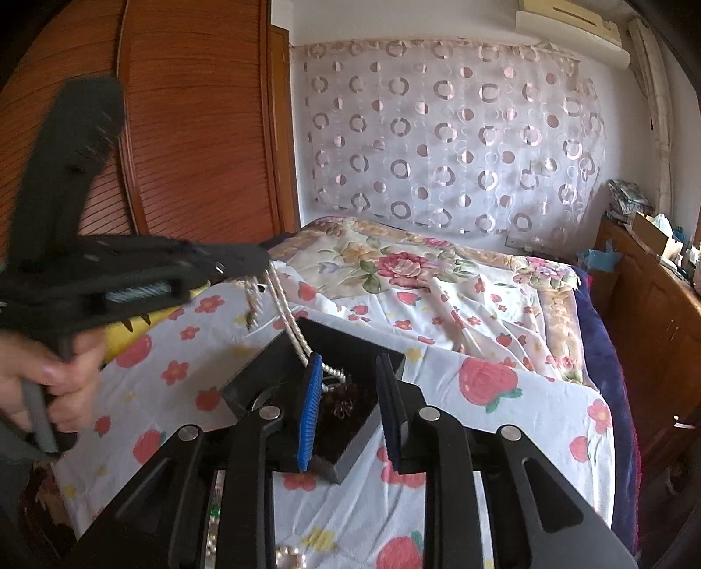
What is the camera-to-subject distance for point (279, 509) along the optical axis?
0.17m

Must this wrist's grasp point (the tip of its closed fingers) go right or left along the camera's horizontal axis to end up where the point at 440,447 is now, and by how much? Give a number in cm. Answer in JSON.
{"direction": "right", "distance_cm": 2.2}

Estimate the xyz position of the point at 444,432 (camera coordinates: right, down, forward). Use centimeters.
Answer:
(2.6, 3.8, 6.5)

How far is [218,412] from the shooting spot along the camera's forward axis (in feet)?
0.82

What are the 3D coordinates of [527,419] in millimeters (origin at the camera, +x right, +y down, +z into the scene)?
(192, 134, 222)

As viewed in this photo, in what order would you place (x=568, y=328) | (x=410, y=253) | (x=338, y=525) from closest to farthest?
1. (x=338, y=525)
2. (x=568, y=328)
3. (x=410, y=253)

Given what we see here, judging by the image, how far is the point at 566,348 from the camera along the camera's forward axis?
616 millimetres

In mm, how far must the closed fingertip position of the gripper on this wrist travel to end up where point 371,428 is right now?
114

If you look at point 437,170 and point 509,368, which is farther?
point 437,170

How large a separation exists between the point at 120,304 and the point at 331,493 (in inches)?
8.38

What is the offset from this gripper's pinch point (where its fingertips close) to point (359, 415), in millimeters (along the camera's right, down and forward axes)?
(8, 78, 110)

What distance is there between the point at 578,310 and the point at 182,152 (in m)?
1.56

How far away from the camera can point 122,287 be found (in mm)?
66

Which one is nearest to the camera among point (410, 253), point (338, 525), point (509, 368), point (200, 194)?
point (338, 525)

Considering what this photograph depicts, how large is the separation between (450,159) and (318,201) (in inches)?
44.83

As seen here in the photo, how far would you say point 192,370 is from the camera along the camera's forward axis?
0.30m

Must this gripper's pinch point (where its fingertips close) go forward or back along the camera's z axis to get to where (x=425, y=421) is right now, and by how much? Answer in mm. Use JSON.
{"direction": "back", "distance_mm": 59}

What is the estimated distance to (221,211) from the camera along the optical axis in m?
0.97

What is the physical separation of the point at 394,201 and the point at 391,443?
2048 millimetres

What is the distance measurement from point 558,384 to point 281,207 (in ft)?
4.37

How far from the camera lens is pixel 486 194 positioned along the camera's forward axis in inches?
63.60

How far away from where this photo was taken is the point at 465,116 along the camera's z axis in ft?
4.54

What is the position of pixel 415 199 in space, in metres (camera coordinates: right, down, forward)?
(0.486, -0.708, 1.869)

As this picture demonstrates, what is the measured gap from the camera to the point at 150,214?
2.223 ft

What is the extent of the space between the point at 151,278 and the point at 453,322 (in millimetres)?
760

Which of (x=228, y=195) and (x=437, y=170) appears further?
(x=437, y=170)

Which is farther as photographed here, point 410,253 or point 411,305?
point 410,253
